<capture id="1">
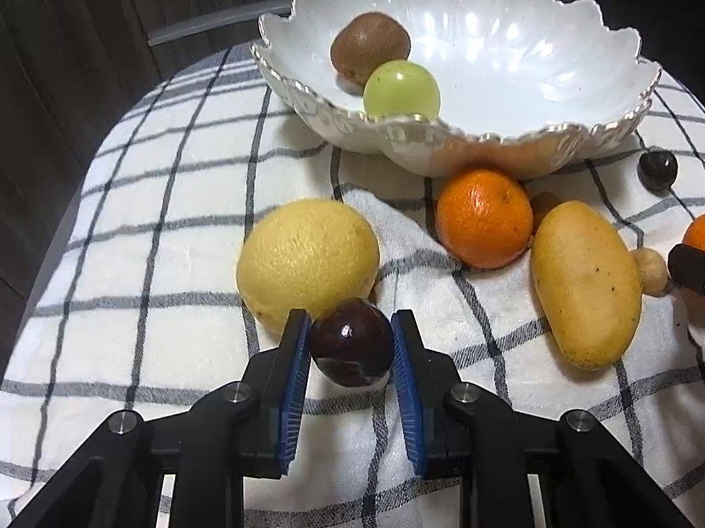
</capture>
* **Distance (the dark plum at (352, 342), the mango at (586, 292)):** 9.7 centimetres
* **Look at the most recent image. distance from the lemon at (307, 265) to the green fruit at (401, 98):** 12.9 centimetres
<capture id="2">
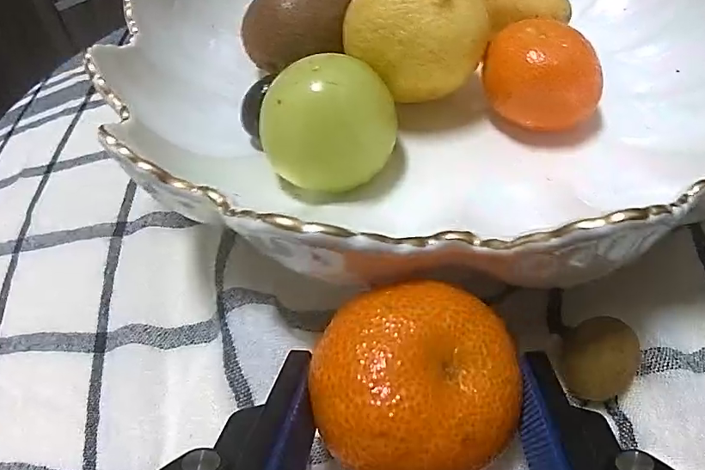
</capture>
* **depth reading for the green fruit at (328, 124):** 16.5 centimetres
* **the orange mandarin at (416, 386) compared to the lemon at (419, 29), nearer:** the orange mandarin
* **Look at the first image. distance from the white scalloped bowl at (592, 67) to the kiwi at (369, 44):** 18.2 centimetres
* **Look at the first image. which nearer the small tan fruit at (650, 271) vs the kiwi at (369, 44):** the small tan fruit
